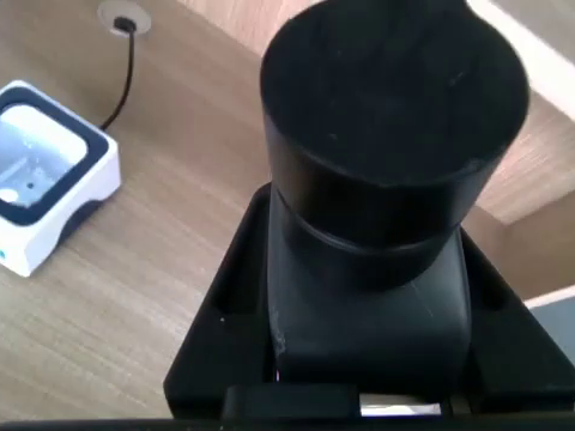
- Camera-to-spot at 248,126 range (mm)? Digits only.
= 457
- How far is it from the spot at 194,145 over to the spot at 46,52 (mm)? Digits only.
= 170
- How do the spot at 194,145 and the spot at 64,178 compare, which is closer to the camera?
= spot at 64,178
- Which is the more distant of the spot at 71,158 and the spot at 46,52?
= spot at 46,52
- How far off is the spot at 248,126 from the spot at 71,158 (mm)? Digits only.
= 205
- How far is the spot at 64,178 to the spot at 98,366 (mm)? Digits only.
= 144
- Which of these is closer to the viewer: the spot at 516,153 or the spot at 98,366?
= spot at 98,366
